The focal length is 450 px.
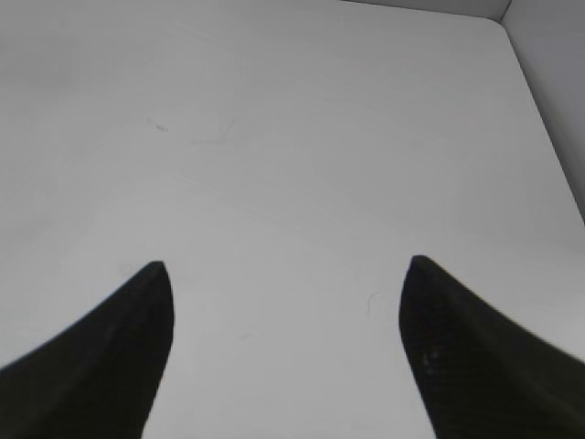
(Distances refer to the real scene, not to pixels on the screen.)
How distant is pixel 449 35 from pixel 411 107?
161 millimetres

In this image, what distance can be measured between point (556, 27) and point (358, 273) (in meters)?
0.374

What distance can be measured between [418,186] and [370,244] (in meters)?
0.086

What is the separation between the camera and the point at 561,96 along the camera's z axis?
490 millimetres

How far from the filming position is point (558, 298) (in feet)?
1.206

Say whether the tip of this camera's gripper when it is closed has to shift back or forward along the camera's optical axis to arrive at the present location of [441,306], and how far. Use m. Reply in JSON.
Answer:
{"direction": "back", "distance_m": 0.025}

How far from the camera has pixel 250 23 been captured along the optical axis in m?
0.563

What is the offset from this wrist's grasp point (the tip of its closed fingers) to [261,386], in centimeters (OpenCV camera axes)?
(-2.1, 9.9, 18.5)

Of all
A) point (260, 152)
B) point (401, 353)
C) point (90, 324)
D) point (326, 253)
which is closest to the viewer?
point (90, 324)

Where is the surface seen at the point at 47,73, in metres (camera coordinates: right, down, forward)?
(-0.260, -0.136, 0.475)

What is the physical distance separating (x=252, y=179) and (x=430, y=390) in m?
0.325

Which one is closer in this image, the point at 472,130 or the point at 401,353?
the point at 401,353

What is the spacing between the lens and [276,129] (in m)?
0.456

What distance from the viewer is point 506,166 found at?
45.2 cm

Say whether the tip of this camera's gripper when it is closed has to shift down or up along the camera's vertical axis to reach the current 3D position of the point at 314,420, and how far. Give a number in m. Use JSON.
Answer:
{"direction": "down", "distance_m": 0.117}

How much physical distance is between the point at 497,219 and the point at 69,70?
0.458 m

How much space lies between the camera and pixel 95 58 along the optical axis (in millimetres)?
497

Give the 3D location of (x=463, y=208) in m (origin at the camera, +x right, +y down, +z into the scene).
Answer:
(0.156, 0.006, 0.416)

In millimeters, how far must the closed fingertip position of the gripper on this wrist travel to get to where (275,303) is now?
228

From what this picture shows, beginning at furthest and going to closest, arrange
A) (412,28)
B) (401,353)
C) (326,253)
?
(412,28) → (326,253) → (401,353)

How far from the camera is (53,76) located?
0.474m

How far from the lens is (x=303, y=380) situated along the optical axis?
31.1 cm

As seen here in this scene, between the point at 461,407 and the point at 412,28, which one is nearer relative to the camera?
the point at 461,407

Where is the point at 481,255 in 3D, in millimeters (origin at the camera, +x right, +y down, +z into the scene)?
(160, 45, 386)

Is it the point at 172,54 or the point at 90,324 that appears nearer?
the point at 90,324

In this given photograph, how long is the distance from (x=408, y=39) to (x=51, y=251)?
18.42 inches

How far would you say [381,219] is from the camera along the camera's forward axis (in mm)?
399
